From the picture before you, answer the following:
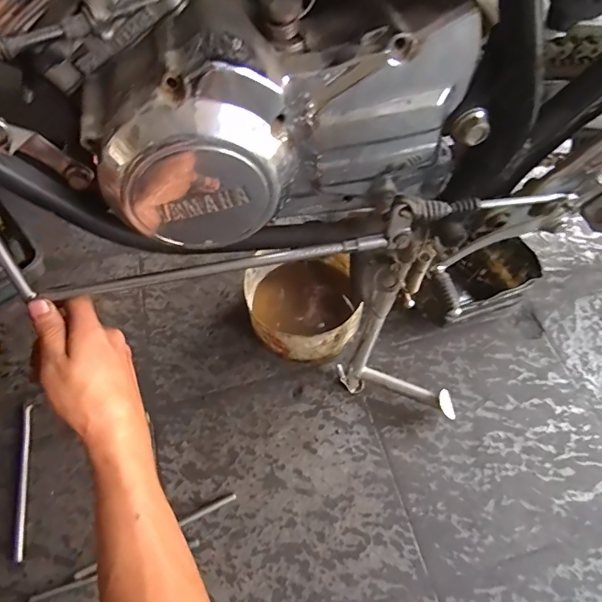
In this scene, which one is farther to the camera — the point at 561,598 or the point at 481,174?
the point at 561,598

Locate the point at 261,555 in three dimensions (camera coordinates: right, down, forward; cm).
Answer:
(-4.8, 30.8, 52.9)

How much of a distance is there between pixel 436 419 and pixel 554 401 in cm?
17.1

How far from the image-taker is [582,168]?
33.3cm

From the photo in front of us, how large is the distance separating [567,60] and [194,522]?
1.971ft

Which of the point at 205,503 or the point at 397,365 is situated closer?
the point at 205,503

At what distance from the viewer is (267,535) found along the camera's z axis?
21.28 inches

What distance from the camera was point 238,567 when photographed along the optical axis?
52.3cm

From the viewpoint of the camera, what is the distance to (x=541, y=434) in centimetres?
59.4

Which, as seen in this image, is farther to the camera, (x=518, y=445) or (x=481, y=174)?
(x=518, y=445)

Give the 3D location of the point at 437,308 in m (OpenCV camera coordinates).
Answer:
(0.199, 0.011, 0.639)

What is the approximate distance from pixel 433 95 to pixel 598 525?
21.94 inches

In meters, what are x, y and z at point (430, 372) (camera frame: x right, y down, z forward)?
(0.190, 0.105, 0.641)

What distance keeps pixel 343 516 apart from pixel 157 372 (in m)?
0.334

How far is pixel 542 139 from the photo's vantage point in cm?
31.4

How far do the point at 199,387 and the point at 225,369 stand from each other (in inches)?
1.78

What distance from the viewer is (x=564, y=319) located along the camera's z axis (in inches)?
26.94

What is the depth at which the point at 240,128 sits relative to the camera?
26.9 cm

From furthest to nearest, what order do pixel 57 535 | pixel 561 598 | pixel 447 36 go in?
1. pixel 57 535
2. pixel 561 598
3. pixel 447 36

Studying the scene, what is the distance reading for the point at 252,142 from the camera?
276 millimetres

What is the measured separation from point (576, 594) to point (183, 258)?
2.350ft

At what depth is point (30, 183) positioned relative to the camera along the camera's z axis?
318mm

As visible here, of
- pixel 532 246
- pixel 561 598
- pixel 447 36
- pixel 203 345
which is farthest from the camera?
pixel 532 246
